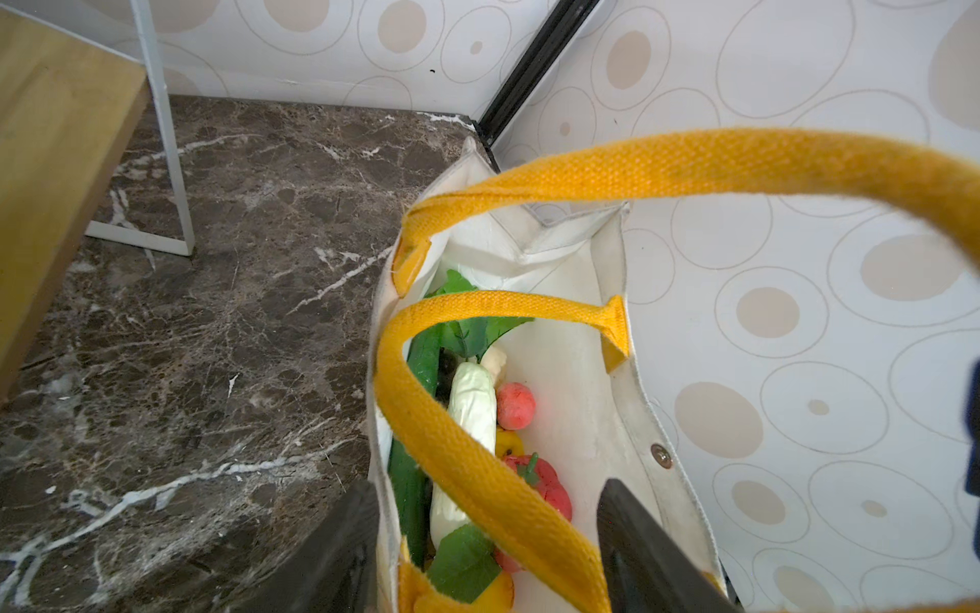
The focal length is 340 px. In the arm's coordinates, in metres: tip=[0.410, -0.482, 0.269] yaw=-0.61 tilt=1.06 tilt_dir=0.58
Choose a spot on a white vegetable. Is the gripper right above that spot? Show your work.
White vegetable: at (471, 409)
Going straight down, the gripper lands at: (315, 502)
Offset right in the image ≈ 0.079 m
Offset up in the image ≈ 0.056 m
Image right, in the arm's axes = (cos(yaw), sin(yaw)) = (cos(-0.61), sin(-0.61)) = (0.820, -0.573)
Image up, in the arm's axes = (-sin(yaw), cos(yaw)) = (0.573, 0.820)
Move = offset right × image right + offset up × image up = 0.079 × (0.820, -0.573) + 0.056 × (0.573, 0.820) = (0.097, 0.001) m
Target = tip + move = (0.410, -0.482) + (0.097, 0.001) = (0.507, -0.481) m
Distance to move = √(0.097² + 0.001²) = 0.097 m
Lined up (within 0.02 m)? 0.097 ≥ 0.02, so no
